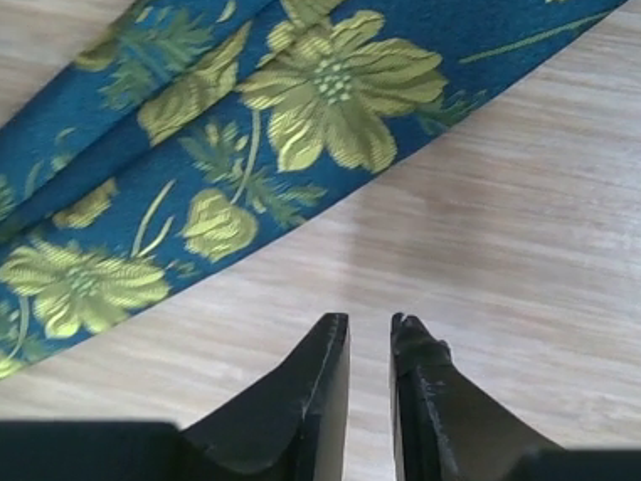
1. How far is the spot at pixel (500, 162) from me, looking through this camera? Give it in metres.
approximately 0.149 m
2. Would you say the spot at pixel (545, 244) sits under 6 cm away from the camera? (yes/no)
no
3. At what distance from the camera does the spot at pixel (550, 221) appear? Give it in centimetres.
approximately 15.1 cm
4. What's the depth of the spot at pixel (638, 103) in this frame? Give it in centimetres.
approximately 13.6 cm
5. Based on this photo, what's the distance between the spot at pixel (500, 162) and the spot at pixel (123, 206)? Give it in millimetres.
approximately 93 mm
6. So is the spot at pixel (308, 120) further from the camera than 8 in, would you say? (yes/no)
no
